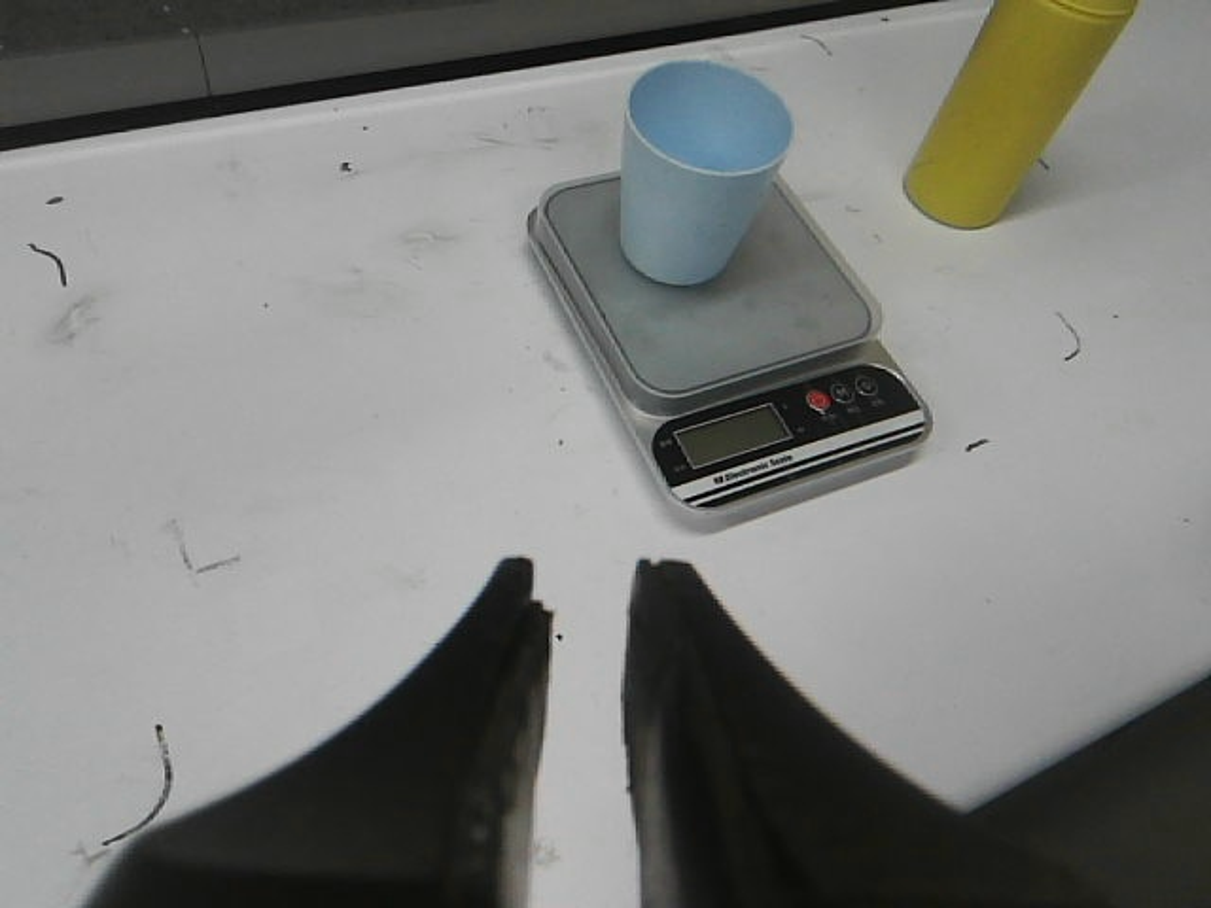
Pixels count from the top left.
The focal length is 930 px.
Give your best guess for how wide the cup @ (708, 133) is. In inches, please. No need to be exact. Around 3 inches
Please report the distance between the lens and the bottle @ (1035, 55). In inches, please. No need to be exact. Around 19 inches
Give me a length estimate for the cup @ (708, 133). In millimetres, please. Around 100 millimetres
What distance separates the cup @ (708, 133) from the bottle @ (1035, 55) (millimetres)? Around 179 millimetres
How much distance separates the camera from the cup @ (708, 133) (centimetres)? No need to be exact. Around 45 centimetres
